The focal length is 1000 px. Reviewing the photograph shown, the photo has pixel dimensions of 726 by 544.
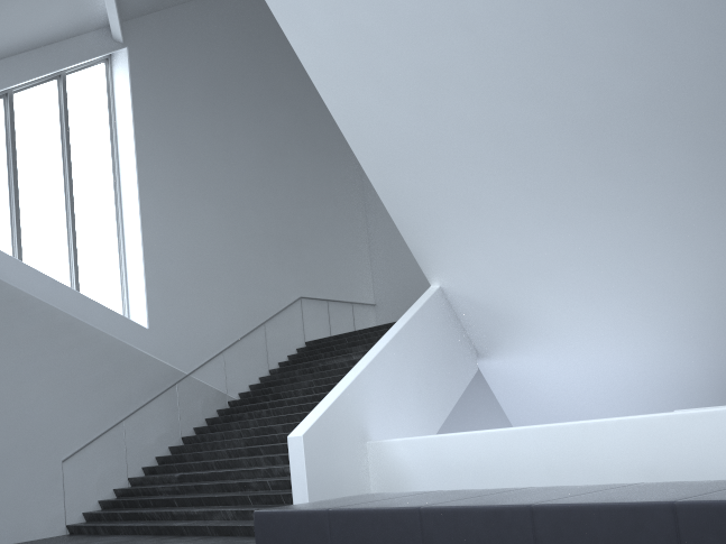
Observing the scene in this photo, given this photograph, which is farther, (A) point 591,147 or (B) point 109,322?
(B) point 109,322

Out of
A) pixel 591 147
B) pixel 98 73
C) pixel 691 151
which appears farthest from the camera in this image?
pixel 98 73

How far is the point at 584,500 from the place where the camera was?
686cm

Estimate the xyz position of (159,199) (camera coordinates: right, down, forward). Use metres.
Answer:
(-4.20, -1.50, 20.73)

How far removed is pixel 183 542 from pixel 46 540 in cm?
424

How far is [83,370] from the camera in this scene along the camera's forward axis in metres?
18.2

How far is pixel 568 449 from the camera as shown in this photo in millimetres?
11383

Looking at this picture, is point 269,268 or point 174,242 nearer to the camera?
point 174,242

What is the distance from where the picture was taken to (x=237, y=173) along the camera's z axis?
2304 centimetres

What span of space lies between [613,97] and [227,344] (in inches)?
481

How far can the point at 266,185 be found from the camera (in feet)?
78.4

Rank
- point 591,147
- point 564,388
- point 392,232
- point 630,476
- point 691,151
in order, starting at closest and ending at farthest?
point 630,476 < point 691,151 < point 591,147 < point 564,388 < point 392,232

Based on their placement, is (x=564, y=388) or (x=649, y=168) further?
(x=564, y=388)

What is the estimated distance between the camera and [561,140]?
12737mm

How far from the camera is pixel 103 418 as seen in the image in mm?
18410

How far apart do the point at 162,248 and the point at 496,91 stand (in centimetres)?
993

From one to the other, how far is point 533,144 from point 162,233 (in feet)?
32.4

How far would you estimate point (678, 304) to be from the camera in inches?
559

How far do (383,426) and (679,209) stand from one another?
5.27 metres

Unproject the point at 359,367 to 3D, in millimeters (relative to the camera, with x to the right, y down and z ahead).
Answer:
(-49, 1393, 14480)

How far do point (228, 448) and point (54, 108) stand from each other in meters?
7.46

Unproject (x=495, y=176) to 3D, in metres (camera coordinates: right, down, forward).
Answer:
(1.89, -1.35, 14.19)

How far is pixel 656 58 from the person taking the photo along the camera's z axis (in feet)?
35.2
